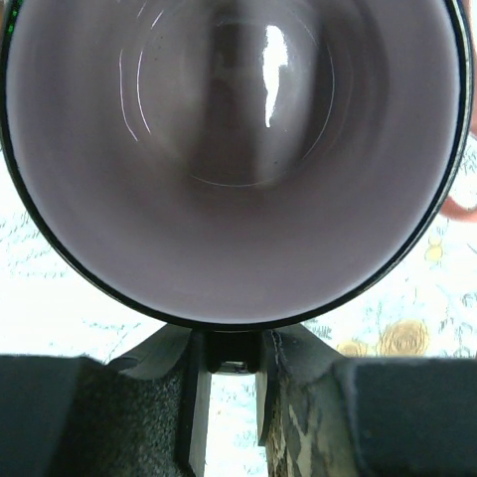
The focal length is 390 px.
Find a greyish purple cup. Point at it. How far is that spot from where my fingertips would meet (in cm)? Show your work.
Where the fingertips would meet: at (234, 291), depth: about 14.9 cm
Greyish purple cup: at (234, 163), depth: about 14.9 cm
Forward = object depth - fingertip depth = 14.9 - 14.9 = 0.0 cm
Right of the fingertips: about 0.0 cm
Down from the fingertips: about -4.9 cm
Straight-line distance = sqrt(forward^2 + right^2 + down^2) = sqrt(0.0^2 + 0.0^2 + (-4.9)^2) = 4.9 cm
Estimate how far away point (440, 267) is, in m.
0.25
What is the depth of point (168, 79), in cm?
13.8
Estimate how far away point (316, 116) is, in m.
0.14
